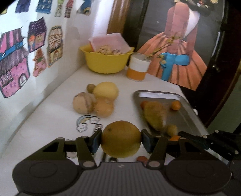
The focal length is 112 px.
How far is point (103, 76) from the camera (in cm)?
41.3
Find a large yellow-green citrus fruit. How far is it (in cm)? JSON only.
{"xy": [121, 138], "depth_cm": 11.0}
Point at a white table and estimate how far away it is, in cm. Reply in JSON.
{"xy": [52, 114], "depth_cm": 21.7}
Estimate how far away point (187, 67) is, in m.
0.703
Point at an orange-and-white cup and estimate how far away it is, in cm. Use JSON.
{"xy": [137, 67], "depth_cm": 40.7}
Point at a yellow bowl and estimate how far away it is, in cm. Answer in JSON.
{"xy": [105, 63], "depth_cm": 36.9}
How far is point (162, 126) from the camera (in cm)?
23.6
